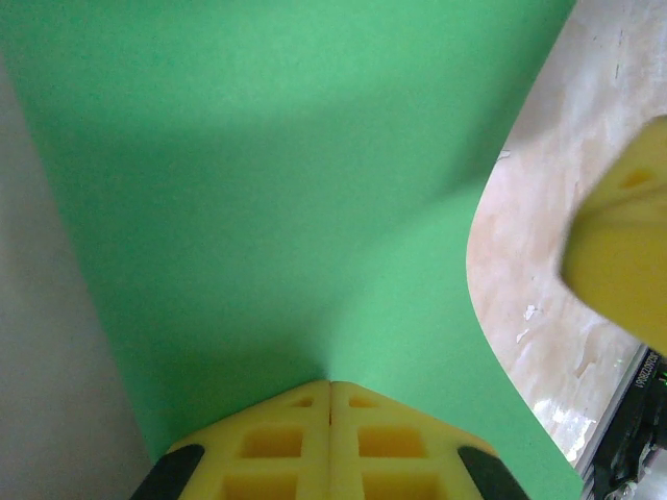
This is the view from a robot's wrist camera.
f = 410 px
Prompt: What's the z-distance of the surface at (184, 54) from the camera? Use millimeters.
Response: 60 mm, roughly.

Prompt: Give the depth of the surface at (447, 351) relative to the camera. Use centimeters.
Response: That's 12.6 cm.

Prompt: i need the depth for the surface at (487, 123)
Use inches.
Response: Approximately 4.7 in.

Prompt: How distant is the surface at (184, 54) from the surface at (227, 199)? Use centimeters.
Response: approx 2.3 cm

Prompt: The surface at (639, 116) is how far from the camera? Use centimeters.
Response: The camera is 21.9 cm from the surface at (639, 116).

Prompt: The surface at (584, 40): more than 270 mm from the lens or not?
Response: no

